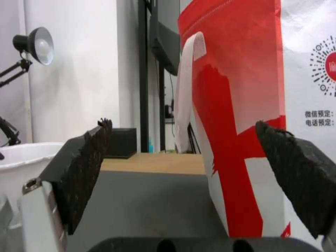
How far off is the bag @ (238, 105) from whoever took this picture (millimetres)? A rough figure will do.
187 mm
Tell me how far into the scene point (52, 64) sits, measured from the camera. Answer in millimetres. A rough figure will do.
946 mm
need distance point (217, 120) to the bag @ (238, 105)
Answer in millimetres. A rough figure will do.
32 mm
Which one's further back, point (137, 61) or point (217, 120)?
point (137, 61)
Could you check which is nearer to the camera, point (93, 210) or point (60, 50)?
point (93, 210)
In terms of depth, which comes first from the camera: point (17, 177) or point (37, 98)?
point (17, 177)
